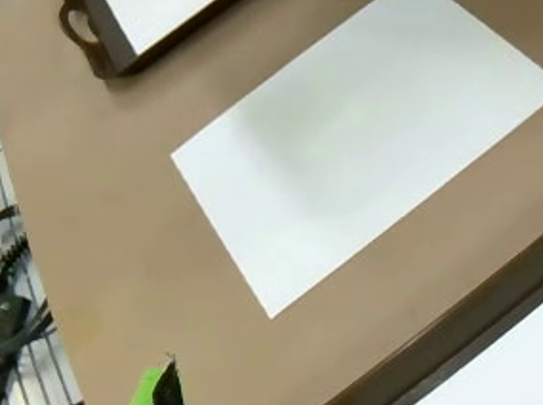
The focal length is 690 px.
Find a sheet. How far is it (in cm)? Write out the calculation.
Position in the image: (370, 122)
Endpoints: (220, 237), (489, 28)
Apparent span = sqrt((489 - 220)^2 + (237 - 28)^2) = 341 px
Actual span ≈ 29.6 cm
Distance = focal length * actual span / apparent span = 690 * 29.6 / 341 = 59.9 cm
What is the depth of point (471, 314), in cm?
44.7
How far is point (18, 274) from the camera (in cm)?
81.3
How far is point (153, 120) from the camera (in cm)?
66.7
